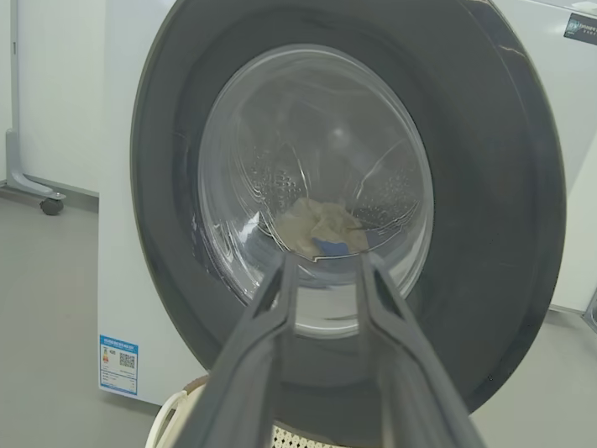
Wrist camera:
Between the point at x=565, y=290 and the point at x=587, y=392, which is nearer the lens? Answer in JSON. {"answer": "point at x=587, y=392"}
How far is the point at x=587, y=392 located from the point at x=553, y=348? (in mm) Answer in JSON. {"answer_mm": 162}
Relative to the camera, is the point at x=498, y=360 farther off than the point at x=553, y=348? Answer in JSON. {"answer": false}
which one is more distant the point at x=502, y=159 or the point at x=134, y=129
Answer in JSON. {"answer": "point at x=134, y=129"}
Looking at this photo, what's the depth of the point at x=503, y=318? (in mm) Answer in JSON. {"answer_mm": 279}
